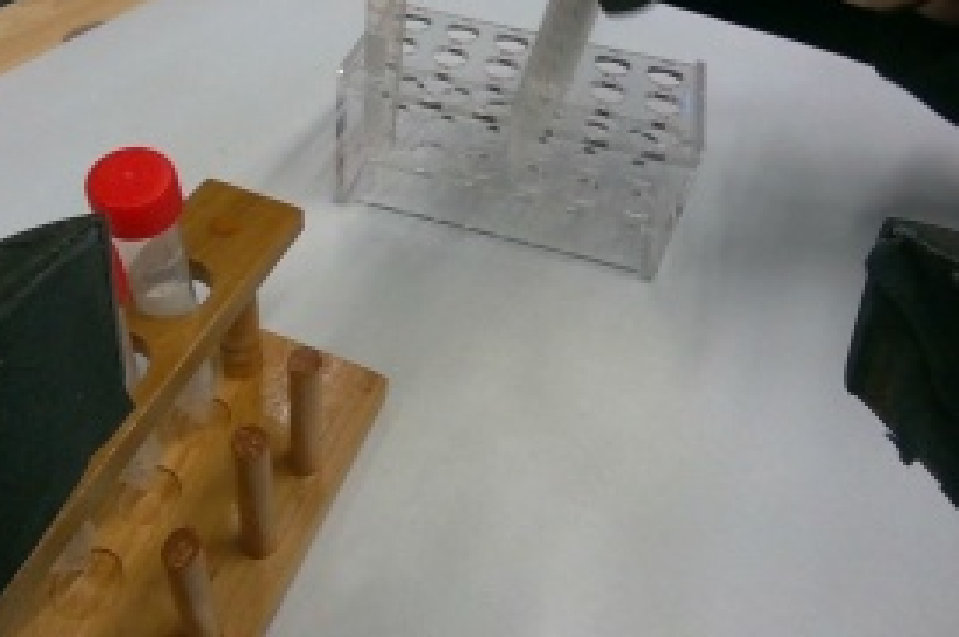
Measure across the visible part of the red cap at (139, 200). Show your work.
Physical size ≈ 2.2 cm
Endpoints: (115, 151), (155, 232)
Apparent size = √((155 − 115)² + (232 − 151)²) = 90 px
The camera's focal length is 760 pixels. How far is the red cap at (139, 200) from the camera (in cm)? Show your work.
Depth = focal length × physical size / apparent size = 760 × 2.2 / 90 = 18.6 cm
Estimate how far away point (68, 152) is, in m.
0.382
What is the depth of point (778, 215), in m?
0.391
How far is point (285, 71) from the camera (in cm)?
45.5
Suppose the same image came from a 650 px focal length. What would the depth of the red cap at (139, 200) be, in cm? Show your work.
Depth = focal length × physical size / apparent size = 650 × 2.2 / 90 = 15.9 cm
